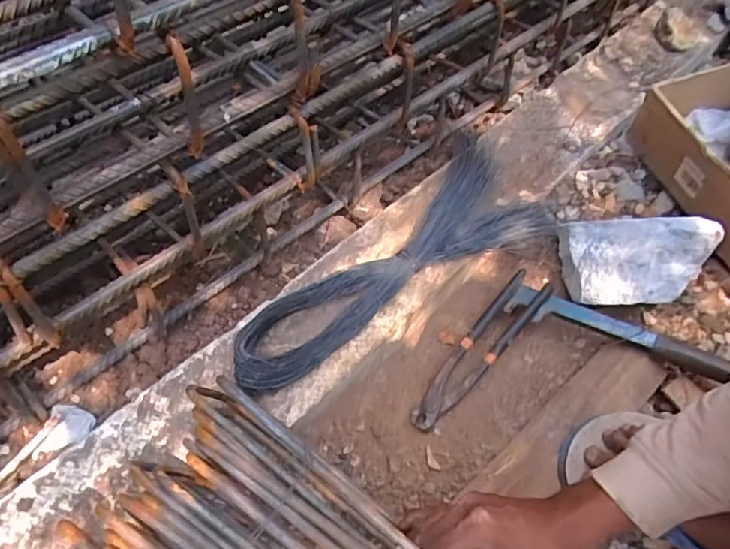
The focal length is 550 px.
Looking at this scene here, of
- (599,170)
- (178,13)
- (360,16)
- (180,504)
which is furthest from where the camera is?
(599,170)

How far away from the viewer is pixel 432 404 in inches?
24.59

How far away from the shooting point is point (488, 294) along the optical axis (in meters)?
0.71

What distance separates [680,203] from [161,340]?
27.44 inches

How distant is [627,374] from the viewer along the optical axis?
0.61m

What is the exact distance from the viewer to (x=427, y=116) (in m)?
0.78

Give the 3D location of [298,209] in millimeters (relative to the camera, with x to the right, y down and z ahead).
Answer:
(-87, -85, 711)

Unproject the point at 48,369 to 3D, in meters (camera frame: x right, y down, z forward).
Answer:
(-0.321, 0.096, 0.544)

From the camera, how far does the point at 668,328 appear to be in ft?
2.23

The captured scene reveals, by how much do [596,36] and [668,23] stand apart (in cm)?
15.3

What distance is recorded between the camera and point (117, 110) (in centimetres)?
42.8

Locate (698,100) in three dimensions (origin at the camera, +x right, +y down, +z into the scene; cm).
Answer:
(48.4, -25.4, 81.1)

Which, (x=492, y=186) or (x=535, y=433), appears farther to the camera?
(x=492, y=186)

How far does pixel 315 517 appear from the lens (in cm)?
39.3

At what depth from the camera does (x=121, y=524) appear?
14.66 inches

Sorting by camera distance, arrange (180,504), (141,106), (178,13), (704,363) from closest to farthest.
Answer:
(178,13) → (180,504) → (141,106) → (704,363)

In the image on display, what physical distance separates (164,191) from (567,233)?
0.49m

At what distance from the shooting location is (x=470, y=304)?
0.70 m

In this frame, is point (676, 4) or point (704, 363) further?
point (676, 4)

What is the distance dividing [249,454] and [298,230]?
0.30 meters

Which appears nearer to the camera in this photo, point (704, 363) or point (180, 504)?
point (180, 504)

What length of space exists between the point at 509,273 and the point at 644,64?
482mm

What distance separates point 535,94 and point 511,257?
282 mm
